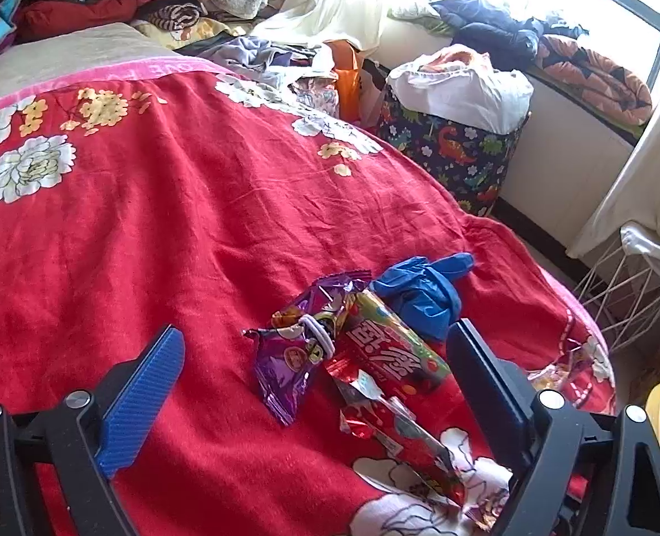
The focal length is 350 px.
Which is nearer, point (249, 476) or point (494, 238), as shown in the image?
point (249, 476)

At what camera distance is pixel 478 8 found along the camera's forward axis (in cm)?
109.3

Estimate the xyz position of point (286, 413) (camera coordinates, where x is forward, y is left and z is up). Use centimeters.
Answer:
(15.5, 2.0, -7.0)

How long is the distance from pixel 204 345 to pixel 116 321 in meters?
0.05

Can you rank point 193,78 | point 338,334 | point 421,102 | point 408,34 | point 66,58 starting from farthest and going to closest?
point 408,34 > point 421,102 > point 66,58 > point 193,78 > point 338,334

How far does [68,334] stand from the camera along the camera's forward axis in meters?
0.13

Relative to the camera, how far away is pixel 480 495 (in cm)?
13.8

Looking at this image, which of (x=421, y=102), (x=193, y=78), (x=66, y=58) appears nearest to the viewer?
(x=193, y=78)

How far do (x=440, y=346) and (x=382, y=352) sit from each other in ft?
0.20

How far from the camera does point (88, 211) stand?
208mm

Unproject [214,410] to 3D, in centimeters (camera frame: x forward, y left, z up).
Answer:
(13.8, 5.0, -6.4)

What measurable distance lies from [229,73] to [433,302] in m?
0.48

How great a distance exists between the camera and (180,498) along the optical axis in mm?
106

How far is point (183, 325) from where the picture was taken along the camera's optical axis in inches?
6.21

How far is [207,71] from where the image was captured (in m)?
0.45

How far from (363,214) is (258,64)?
3.497ft

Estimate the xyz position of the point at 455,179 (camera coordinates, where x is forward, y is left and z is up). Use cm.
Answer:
(106.6, -41.9, 28.6)

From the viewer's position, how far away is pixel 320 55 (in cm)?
119.6

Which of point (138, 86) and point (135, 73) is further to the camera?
point (135, 73)

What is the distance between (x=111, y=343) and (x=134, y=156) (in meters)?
0.21

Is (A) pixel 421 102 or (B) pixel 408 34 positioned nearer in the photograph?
(A) pixel 421 102

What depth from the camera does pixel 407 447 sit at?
0.15m

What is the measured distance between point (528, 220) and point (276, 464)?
5.028 ft
